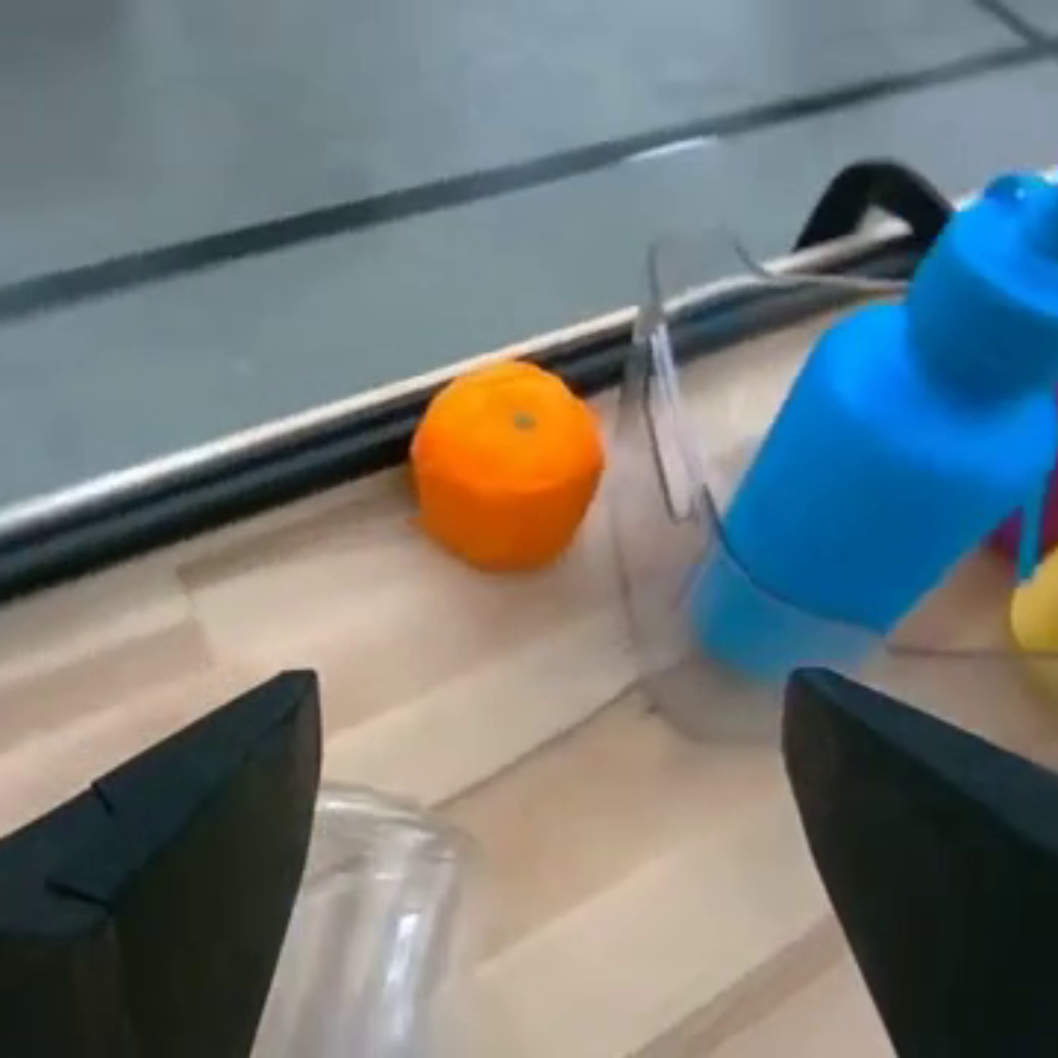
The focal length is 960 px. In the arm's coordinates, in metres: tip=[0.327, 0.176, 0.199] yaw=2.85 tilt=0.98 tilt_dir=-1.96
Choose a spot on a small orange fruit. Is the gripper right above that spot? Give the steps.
Small orange fruit: at (509, 439)
Going straight down, the gripper lands at: (409, 1018)
Error right in the image ≈ 0.024 m
Error up in the image ≈ 0.181 m
Image right, in the arm's axes = (cos(yaw), sin(yaw)) = (cos(2.85), sin(2.85)) = (-0.958, 0.287)
Image up, in the arm's axes = (-sin(yaw), cos(yaw)) = (-0.287, -0.958)
Move = error right × image right + error up × image up = 0.024 × (-0.958, 0.287) + 0.181 × (-0.287, -0.958) = (-0.075, -0.167) m
New position = tip + move = (0.327, 0.176) + (-0.075, -0.167) = (0.252, 0.009) m
Length of the move = √((-0.075)² + (-0.167)²) = 0.183 m
Lined up (within 0.02 m)? 0.183 ≥ 0.02, so no
